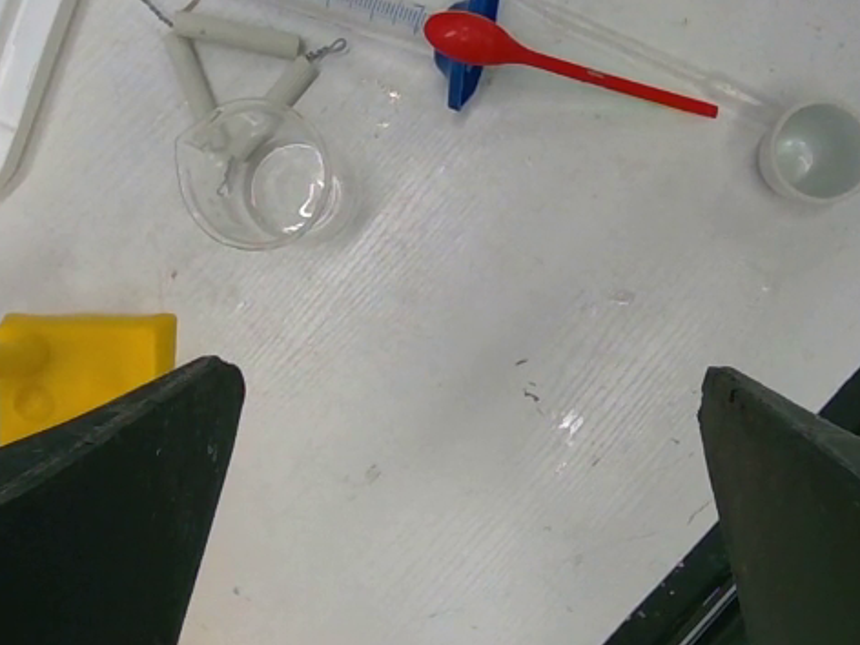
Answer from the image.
**Question:** Seen from the wrist camera, if the arm fetches the small white cup seen at <817, 148> and brings it back to the gripper's starting point, is the trip out a move to the left?
(A) no
(B) yes
**Answer:** A

**Question:** Putting the small white cup seen at <817, 148> into the spot the red spatula seen at <461, 33> currently occupies means moving it which way in the image, left or right?
(A) right
(B) left
**Answer:** B

